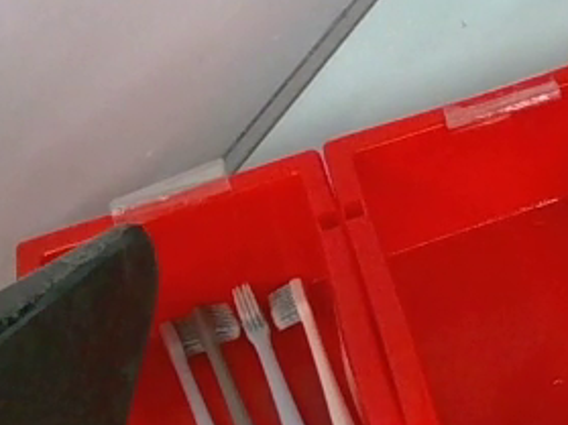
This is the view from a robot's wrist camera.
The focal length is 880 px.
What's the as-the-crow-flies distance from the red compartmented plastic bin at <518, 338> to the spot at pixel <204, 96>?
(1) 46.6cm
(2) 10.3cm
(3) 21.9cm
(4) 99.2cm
3
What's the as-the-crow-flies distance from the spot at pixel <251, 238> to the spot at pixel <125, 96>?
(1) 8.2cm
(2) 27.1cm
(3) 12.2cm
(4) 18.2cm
3
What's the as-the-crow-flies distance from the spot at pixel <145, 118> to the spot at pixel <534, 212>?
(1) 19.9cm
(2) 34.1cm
1
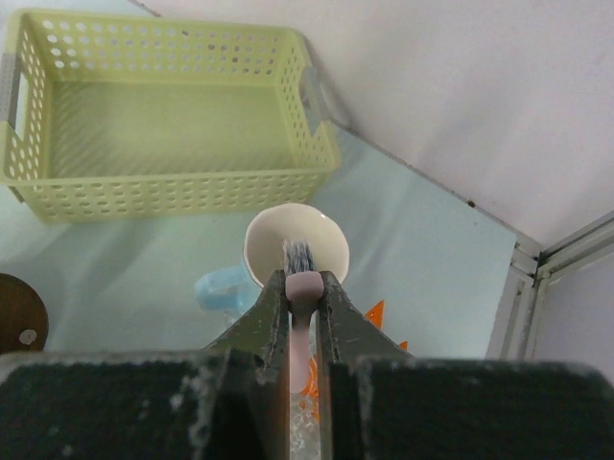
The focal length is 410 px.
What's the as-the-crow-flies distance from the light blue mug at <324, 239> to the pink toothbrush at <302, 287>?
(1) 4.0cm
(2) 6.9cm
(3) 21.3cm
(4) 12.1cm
3
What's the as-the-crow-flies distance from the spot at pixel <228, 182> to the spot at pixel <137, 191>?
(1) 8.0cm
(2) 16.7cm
1
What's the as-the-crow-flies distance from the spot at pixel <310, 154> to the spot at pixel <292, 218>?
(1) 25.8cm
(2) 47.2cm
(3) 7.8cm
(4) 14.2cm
4
